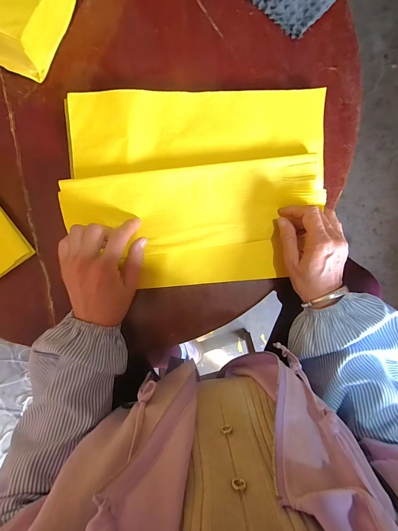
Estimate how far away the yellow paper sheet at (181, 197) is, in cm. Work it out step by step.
Edge pixels: (58, 190), (326, 190)
True span ≈ 37.5 cm
Apparent span = 326 - 58 = 268 px
Focal length ≈ 260 px
Distance from the camera = focal length · true span / apparent span = 260 · 37.5 / 268 = 36.4 cm
